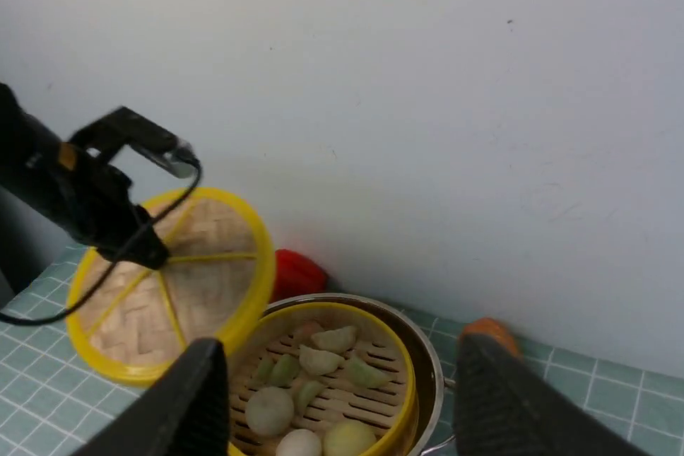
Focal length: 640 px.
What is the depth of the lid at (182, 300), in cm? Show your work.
True span ≈ 19.3 cm
Edge pixels: (110, 377), (259, 220)
Span in the image = √((259 - 110)² + (377 - 220)²) = 216 px
Depth = focal length · true span / span in the image = 640 · 19.3 / 216 = 57.2 cm
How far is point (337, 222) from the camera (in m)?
0.824
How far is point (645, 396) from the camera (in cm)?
69.5
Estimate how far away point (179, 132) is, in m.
0.871
